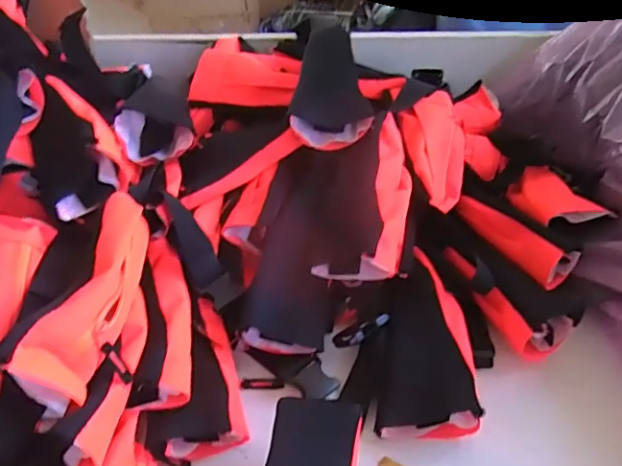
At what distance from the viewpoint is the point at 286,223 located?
0.642 metres

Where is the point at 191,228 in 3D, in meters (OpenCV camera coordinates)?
(-0.132, -0.005, 0.598)

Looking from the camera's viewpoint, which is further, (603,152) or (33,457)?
(603,152)

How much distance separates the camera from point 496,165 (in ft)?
2.538

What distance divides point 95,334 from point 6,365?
0.070m

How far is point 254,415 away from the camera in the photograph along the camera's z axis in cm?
56.8

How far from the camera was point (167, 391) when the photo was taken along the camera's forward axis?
19.81 inches

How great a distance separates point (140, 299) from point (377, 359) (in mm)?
256

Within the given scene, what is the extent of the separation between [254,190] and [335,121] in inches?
5.10

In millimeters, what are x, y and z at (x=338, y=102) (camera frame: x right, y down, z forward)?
(34, -164, 676)

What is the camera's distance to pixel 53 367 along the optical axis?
0.435 m

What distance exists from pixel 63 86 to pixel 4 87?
100 millimetres

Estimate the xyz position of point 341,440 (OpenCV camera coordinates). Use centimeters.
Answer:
(2.5, 17.5, 45.6)

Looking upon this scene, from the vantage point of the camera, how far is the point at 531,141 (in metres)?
0.721

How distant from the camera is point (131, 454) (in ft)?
1.584

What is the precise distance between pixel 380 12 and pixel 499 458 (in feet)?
6.471

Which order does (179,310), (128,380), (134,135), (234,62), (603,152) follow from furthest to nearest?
(234,62) → (603,152) → (134,135) → (179,310) → (128,380)

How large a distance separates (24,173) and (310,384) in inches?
15.65

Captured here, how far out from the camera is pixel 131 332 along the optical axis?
1.722 feet

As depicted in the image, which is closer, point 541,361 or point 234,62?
point 541,361

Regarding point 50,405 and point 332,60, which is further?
point 332,60

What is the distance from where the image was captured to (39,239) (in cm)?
54.1

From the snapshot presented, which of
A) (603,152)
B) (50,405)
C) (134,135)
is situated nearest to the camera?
(50,405)
